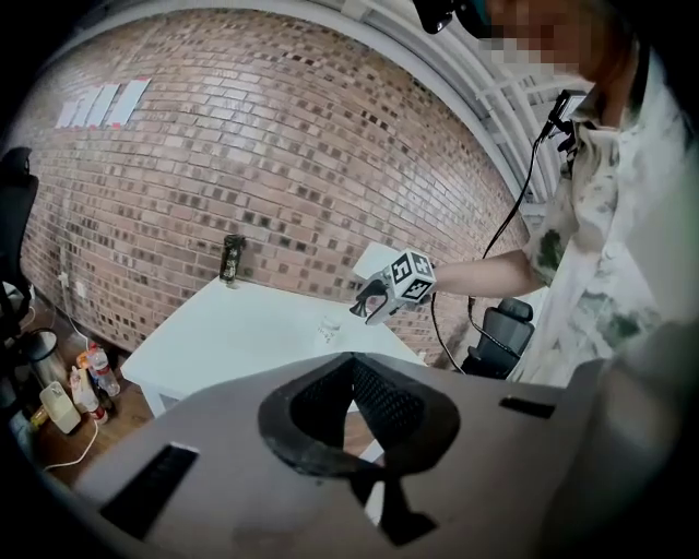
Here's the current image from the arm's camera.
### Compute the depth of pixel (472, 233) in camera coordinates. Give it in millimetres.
1243 mm

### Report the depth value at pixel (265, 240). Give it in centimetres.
69.6 cm

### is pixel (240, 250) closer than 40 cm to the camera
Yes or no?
No

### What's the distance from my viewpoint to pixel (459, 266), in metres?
0.327 m

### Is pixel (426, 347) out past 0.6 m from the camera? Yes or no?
Yes

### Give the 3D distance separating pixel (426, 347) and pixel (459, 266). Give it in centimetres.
135.2 cm

